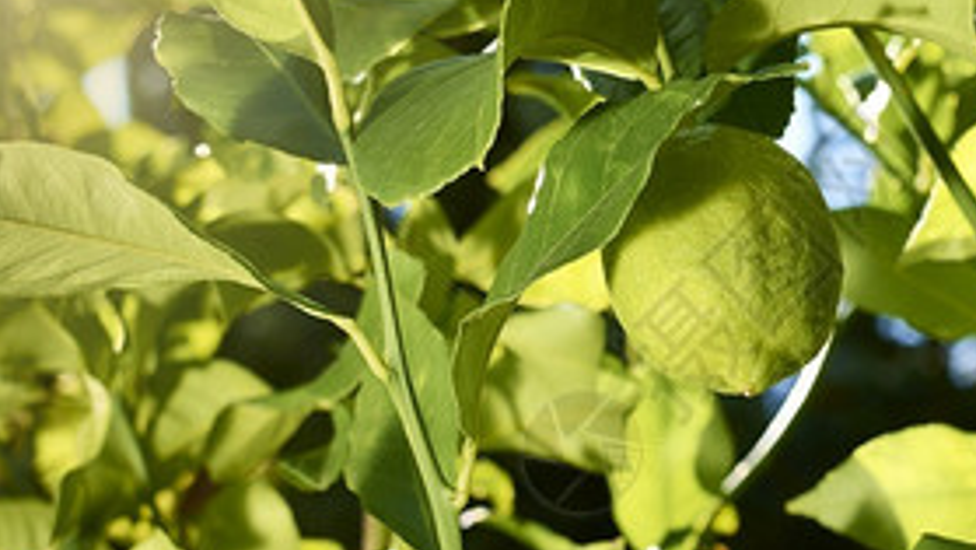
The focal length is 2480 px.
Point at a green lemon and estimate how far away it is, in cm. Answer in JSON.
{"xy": [725, 264], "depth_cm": 68.4}
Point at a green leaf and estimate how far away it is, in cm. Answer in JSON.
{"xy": [575, 208], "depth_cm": 64.5}
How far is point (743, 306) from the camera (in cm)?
69.3
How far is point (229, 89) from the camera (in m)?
0.745
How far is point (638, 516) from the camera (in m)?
0.919
